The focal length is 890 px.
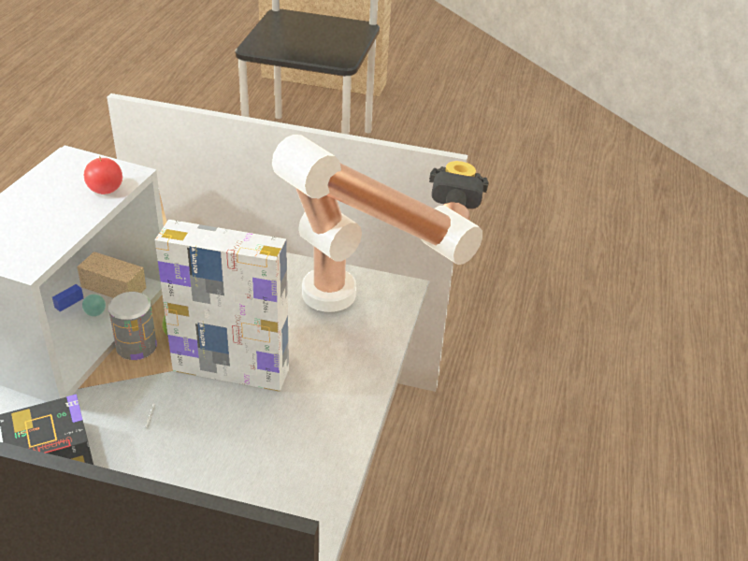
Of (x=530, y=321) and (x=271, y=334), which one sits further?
(x=530, y=321)

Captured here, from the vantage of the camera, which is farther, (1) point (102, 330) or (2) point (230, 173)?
(2) point (230, 173)

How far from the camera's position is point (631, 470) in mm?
2328

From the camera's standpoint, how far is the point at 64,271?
1.79m

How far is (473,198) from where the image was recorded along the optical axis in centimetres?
183.4

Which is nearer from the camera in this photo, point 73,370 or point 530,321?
point 73,370

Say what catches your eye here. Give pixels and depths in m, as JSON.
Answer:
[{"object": "box", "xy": [110, 276], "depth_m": 1.712}, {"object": "block", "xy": [67, 297], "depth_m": 1.705}]

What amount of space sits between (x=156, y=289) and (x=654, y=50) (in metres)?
2.53

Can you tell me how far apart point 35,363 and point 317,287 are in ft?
1.78

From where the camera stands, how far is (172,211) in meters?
2.35

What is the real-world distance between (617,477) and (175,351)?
4.213 feet

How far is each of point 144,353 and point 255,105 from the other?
228.4 cm

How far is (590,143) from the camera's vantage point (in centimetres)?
362.4

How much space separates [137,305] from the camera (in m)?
1.59

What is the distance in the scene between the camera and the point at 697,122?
346.4cm

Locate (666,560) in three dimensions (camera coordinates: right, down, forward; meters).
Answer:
(0.698, 0.669, 2.123)

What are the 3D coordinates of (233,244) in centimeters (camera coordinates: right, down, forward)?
(-22.6, -5.8, 142.9)

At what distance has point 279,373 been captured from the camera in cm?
156.4
